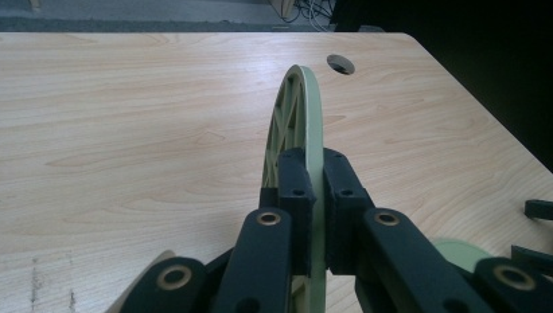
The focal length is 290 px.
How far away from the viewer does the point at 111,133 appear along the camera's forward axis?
0.923ft

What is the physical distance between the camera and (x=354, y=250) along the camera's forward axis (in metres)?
0.08

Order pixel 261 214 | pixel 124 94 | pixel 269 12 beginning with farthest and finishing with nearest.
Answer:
pixel 269 12 > pixel 124 94 > pixel 261 214

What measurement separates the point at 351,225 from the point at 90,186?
0.802 ft

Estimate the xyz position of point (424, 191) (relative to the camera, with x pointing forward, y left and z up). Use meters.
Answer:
(0.355, -0.181, -0.043)

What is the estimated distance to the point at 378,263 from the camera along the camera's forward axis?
0.06 metres

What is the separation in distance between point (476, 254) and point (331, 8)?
1.81 meters

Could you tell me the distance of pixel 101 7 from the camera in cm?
128.6

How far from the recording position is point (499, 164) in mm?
433

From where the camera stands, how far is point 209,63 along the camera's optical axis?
0.38 meters

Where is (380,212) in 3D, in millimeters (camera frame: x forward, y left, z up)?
(75, -27, -15)

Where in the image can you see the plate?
(303, 108)

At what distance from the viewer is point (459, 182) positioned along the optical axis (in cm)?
38.3

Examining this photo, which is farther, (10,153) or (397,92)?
(397,92)

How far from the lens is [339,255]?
0.08 meters

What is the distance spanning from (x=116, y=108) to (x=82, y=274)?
0.17 metres

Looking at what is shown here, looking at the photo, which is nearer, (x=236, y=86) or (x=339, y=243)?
(x=339, y=243)

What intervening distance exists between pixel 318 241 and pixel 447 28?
1239mm
